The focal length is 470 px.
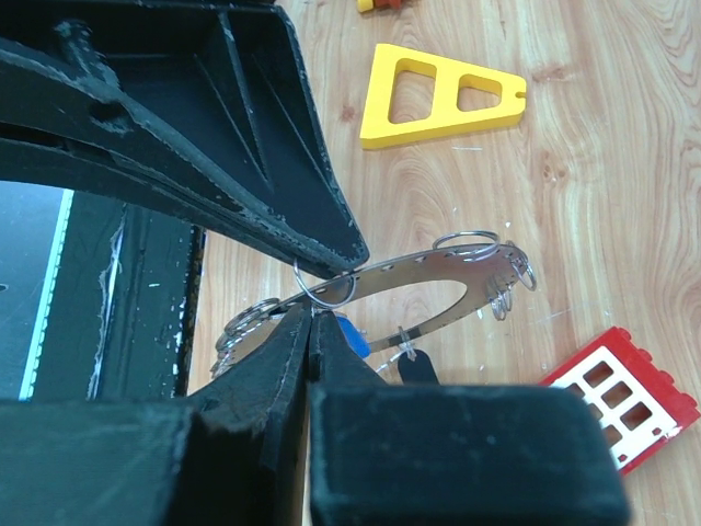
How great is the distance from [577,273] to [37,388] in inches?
16.25

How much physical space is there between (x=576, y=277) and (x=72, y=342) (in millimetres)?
383

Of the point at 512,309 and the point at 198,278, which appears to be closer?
the point at 512,309

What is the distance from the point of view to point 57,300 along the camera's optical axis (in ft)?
1.231

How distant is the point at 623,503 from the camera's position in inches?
1.19

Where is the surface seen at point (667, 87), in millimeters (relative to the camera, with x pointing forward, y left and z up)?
(372, -247, 137)

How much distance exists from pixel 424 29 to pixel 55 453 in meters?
0.458

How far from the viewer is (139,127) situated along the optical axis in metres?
0.100

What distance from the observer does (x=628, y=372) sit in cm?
27.9

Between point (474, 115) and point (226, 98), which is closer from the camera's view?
point (226, 98)

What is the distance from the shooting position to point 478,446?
0.104 ft

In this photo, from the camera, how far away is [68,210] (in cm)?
40.3

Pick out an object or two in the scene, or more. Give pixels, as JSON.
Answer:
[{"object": "black key", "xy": [414, 367]}, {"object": "blue key", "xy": [351, 332]}]

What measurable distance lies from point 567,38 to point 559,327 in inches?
9.73

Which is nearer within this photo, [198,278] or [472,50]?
[198,278]

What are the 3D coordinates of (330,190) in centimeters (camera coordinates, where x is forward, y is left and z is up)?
(14.4, 0.6, 2.2)

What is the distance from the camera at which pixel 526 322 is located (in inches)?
12.91

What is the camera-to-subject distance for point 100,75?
0.094 metres
